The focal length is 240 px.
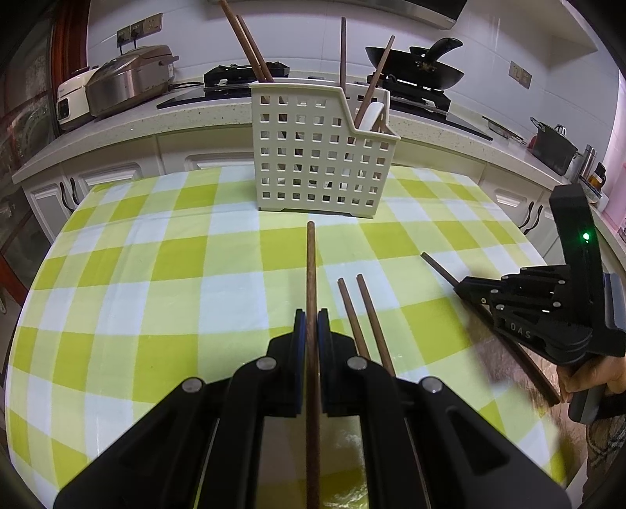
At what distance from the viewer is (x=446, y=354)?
0.17 meters

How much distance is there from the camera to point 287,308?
193 millimetres

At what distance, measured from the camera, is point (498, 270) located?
0.808 ft

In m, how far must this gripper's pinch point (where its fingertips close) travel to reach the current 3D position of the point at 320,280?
0.09

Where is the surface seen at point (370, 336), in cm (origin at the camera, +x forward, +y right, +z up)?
(18.0, 4.6, -6.2)

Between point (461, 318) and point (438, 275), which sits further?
point (438, 275)

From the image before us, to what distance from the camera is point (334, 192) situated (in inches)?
10.21

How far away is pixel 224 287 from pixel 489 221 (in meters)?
0.41

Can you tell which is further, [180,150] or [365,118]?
[180,150]

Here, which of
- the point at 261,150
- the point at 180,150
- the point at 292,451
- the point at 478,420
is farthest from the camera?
the point at 180,150

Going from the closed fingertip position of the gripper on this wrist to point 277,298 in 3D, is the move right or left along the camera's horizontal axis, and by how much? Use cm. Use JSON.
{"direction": "left", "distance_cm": 2.8}

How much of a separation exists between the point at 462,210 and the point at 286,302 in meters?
0.32

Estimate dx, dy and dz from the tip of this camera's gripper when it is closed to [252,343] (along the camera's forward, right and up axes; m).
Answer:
(0.037, -0.044, -0.029)

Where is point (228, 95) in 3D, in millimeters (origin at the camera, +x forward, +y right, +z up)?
(400, -175, 340)

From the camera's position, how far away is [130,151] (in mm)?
384

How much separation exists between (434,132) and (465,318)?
0.35 metres

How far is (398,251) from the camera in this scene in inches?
9.94

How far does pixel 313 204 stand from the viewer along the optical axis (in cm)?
27.2

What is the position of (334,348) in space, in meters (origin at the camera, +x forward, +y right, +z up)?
(0.083, 0.008, -0.032)

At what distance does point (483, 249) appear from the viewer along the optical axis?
27.3 cm

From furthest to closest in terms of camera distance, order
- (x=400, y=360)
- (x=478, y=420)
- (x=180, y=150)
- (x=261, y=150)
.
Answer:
(x=180, y=150), (x=261, y=150), (x=400, y=360), (x=478, y=420)

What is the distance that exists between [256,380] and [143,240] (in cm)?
25.1

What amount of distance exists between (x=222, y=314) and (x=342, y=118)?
0.661 feet

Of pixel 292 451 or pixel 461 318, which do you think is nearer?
pixel 292 451

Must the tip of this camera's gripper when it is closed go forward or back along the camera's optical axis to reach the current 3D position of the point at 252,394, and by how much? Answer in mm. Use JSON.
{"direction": "back", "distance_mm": 72}

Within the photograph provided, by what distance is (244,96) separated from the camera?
0.39m

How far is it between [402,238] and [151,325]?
274mm
